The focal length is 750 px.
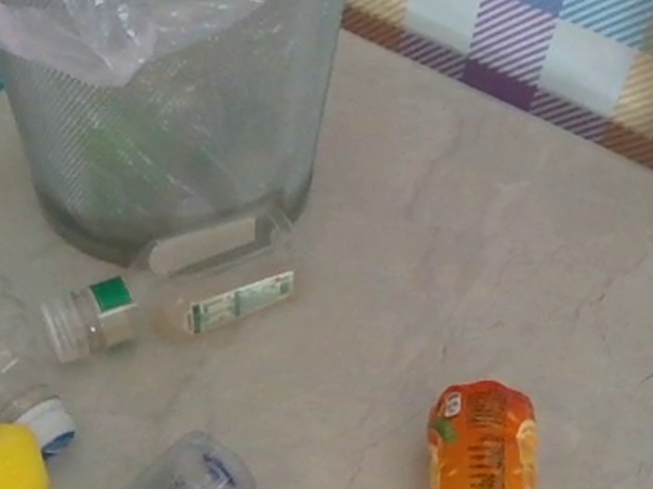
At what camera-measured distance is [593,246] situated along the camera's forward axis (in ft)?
1.99

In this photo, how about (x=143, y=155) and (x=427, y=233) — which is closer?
(x=143, y=155)

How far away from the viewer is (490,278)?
57.2 centimetres

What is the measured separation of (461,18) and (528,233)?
31.2 cm

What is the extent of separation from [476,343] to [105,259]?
26.9 centimetres

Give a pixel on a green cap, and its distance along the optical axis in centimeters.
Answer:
(111, 295), 47.1 centimeters

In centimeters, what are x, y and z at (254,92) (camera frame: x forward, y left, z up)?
(46.2, 4.4, 9.4)

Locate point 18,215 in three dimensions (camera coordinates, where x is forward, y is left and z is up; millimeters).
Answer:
(580, 226, 22)

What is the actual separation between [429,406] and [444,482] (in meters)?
0.09

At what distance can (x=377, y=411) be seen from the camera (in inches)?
19.03

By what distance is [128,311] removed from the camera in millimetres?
474

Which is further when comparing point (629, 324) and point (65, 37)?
point (629, 324)

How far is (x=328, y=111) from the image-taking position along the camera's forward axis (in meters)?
0.71

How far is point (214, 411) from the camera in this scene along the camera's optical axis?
0.48 meters

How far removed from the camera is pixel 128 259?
0.54 metres

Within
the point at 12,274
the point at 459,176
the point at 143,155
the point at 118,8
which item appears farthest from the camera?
the point at 459,176

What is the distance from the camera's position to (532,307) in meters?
0.55

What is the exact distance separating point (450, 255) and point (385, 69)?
267 millimetres
